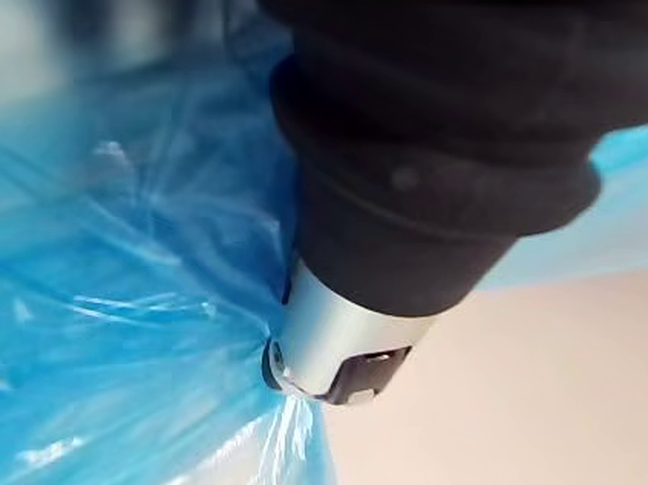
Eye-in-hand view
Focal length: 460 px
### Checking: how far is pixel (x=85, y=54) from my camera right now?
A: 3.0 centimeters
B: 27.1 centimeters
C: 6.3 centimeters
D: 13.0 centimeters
D

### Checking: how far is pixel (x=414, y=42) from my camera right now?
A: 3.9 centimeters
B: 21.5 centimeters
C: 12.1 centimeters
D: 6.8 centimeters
D

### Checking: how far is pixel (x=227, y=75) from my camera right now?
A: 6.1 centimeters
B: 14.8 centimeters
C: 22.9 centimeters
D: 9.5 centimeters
B

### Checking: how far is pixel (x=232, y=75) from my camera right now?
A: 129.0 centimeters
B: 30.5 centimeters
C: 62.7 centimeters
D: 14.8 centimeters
D

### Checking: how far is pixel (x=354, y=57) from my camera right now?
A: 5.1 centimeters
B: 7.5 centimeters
B

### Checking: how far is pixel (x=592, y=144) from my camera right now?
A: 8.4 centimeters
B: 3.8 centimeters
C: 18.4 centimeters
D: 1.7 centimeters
A

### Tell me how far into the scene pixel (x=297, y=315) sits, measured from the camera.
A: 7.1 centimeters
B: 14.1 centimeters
B

